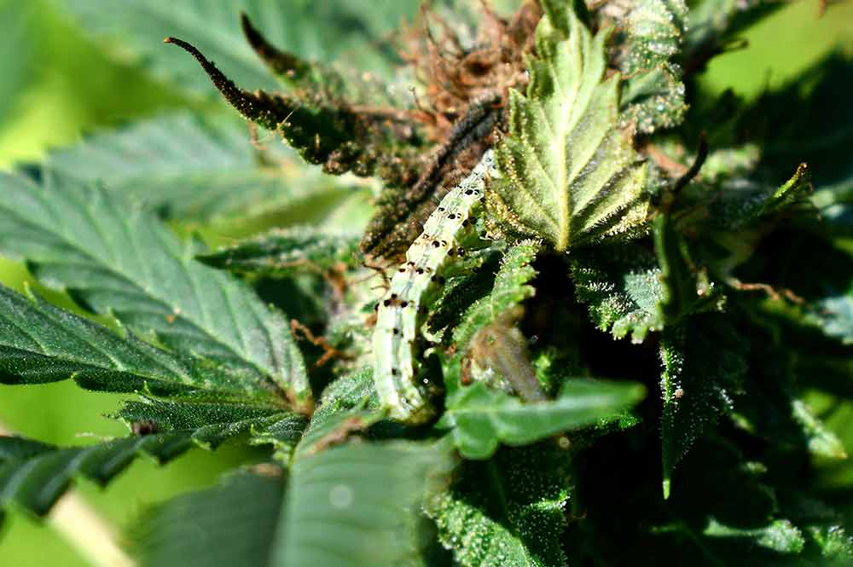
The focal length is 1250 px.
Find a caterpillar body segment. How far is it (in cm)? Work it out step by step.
Position in the image: (419, 293)
Opposite edges: (385, 406), (488, 153)
Span in pixels = √((488 - 385)² + (406 - 153)²) = 273 px
Actual span ≈ 2.7 cm
Depth = focal length · actual span / span in pixels = 1250 · 2.7 / 273 = 12.4 cm
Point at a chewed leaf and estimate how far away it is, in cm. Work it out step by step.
Position in the image: (325, 127)
Opposite edges: (164, 40), (414, 165)
Span in pixels = √((414 - 164)² + (165 - 40)²) = 280 px
Actual span ≈ 2.9 cm
Depth = focal length · actual span / span in pixels = 1250 · 2.9 / 280 = 12.9 cm
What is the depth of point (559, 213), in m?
0.12
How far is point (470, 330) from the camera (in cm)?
11.7
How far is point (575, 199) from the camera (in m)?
0.12
